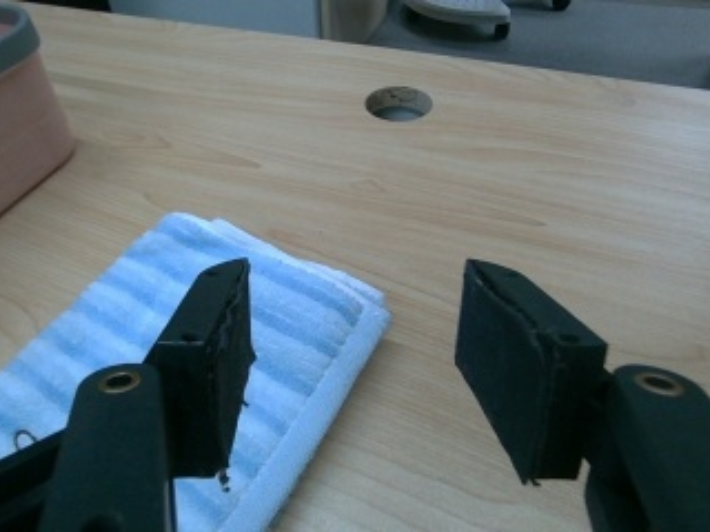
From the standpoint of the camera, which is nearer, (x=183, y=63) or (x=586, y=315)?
(x=586, y=315)

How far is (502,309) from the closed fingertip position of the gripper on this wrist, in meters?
0.04

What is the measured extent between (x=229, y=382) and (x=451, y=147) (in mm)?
275

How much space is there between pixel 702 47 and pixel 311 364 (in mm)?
1943

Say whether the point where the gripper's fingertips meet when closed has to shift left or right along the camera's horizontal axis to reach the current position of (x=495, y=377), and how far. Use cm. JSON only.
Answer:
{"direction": "right", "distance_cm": 2.6}

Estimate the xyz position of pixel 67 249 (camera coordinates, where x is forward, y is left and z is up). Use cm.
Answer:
(26.2, 16.4, 1.0)

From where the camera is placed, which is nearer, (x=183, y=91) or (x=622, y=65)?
(x=183, y=91)

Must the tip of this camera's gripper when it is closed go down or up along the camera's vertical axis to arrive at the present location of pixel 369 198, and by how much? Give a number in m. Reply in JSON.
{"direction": "up", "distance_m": 0.047}

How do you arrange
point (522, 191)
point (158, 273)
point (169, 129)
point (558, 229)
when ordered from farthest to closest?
point (169, 129), point (522, 191), point (558, 229), point (158, 273)

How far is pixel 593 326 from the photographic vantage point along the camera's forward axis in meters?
0.23

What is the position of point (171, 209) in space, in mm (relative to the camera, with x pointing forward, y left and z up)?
(284, 111, 34)

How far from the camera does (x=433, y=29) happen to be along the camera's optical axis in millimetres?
1748

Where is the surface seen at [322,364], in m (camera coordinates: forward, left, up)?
(0.190, 0.013, -0.039)

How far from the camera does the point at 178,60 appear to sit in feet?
1.36

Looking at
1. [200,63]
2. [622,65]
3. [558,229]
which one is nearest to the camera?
[558,229]

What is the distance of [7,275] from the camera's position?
249mm

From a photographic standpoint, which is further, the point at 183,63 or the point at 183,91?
the point at 183,63

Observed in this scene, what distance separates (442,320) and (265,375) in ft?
0.29

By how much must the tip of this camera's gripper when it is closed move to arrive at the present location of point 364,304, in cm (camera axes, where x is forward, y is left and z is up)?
(9.5, -0.5, -1.0)

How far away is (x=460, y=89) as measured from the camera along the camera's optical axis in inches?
14.59

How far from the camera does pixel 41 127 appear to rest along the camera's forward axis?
0.29 metres

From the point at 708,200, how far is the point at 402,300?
7.38 inches

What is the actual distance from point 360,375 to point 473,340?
0.397ft

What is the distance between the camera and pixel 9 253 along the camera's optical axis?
260mm

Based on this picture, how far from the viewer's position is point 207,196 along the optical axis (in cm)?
29.2

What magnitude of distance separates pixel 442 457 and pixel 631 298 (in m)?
0.12

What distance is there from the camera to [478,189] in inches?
11.54
